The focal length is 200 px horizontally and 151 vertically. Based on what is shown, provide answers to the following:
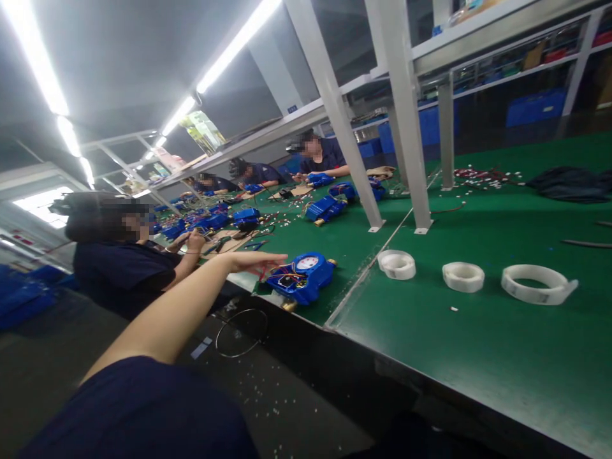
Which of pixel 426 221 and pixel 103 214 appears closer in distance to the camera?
pixel 426 221

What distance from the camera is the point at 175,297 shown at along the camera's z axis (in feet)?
0.964

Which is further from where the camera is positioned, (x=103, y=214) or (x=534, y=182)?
(x=103, y=214)

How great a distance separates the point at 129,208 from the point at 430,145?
1319mm

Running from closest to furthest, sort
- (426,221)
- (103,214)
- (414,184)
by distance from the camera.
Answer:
(414,184), (426,221), (103,214)

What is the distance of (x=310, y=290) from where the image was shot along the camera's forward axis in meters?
0.407

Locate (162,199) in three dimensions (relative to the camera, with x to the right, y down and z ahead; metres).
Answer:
(-1.893, -0.517, 2.631)

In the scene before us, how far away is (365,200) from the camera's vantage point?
0.586 m

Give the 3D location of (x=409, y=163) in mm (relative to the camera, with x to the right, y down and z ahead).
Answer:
(236, -197, 454)

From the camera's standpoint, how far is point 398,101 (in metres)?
0.377

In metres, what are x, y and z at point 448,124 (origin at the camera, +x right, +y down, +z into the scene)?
(0.433, -0.418, 0.609)

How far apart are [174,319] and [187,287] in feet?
0.225

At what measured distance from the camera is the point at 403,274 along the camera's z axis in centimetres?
41.7

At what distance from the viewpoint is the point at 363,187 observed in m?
0.558

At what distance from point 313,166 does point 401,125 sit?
129.1cm

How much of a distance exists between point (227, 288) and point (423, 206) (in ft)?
3.525

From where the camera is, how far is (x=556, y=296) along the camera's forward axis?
29.1cm

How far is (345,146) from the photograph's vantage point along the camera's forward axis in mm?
491

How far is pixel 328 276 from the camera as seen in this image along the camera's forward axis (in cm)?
46.5

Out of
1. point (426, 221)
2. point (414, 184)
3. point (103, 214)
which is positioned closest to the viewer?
point (414, 184)

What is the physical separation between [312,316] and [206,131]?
98.1 cm

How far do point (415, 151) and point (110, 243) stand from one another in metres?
1.089
